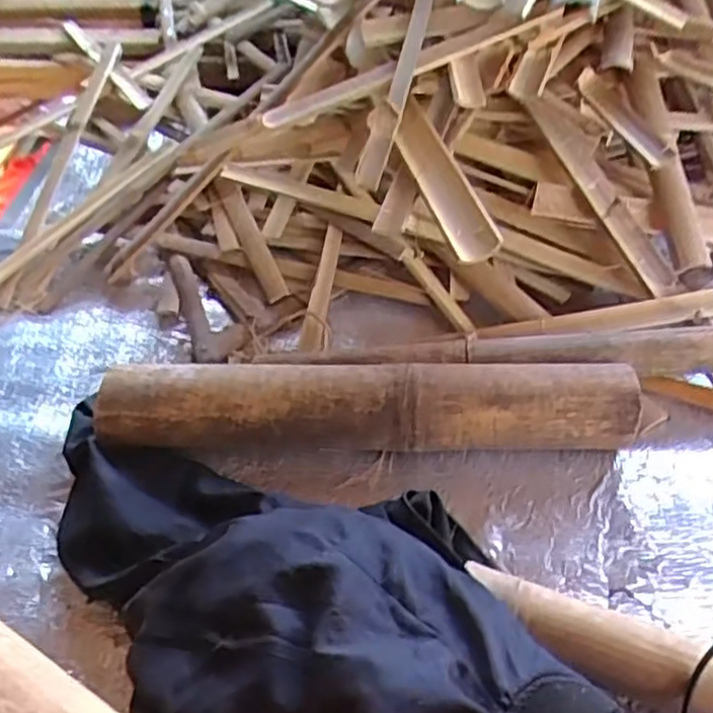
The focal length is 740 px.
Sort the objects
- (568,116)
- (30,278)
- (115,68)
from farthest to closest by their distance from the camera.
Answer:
(115,68) > (30,278) > (568,116)

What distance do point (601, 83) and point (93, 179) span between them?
772mm

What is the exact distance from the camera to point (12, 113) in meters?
1.756

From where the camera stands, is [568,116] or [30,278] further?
[30,278]

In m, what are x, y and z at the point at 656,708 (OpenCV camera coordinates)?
(0.234, 0.274, 0.576)

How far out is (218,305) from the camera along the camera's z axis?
93.2 cm

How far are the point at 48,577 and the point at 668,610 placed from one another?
0.556m

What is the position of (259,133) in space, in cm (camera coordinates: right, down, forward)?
(-10.8, -25.0, 83.0)

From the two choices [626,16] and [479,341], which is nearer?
[479,341]

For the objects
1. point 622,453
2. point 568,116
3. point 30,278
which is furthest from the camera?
point 30,278

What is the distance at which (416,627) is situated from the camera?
19.41 inches

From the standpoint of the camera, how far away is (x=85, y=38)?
1.249 m

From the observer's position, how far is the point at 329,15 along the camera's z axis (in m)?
0.962

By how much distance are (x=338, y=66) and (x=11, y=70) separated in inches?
28.40

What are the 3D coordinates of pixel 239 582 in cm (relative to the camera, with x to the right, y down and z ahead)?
(-8.2, 15.9, 51.9)

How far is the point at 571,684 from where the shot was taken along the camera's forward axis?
478 millimetres

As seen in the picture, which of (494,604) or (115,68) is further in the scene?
(115,68)

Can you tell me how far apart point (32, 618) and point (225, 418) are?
0.803 feet

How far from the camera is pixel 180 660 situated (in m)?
0.510

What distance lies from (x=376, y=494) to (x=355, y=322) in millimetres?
250

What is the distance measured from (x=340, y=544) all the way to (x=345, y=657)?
0.099 meters

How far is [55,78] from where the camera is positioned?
1.288 m

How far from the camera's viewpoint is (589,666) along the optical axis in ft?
1.820
